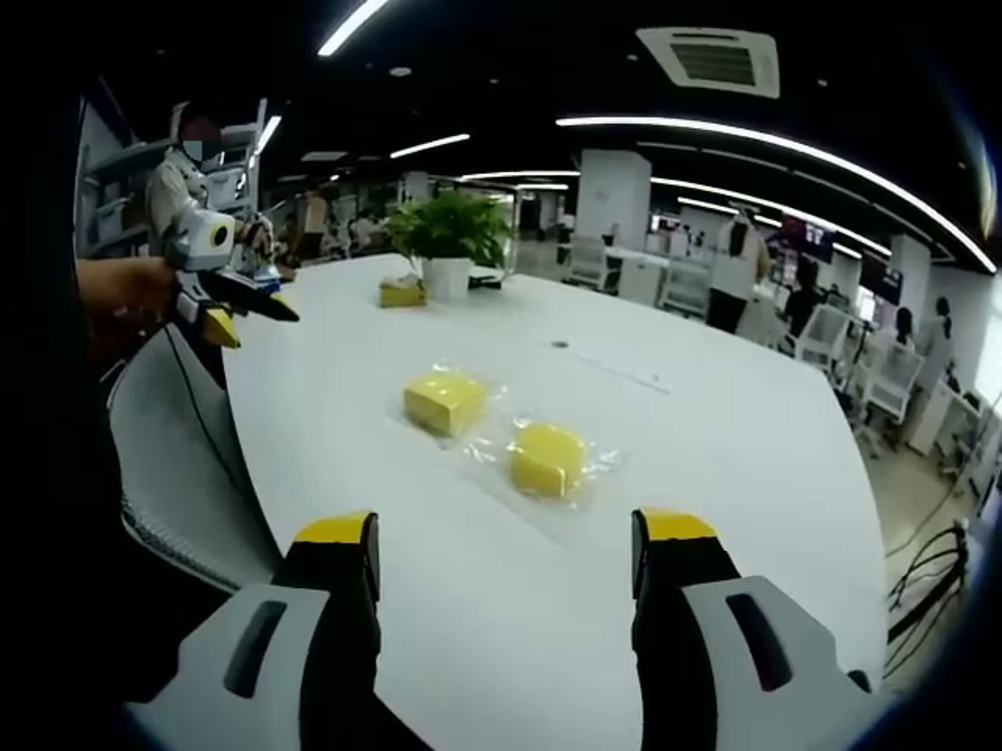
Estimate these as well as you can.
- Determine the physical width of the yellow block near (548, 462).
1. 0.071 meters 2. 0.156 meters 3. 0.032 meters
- 1
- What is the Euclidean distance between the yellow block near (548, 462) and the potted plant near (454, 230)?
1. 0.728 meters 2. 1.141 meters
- 1
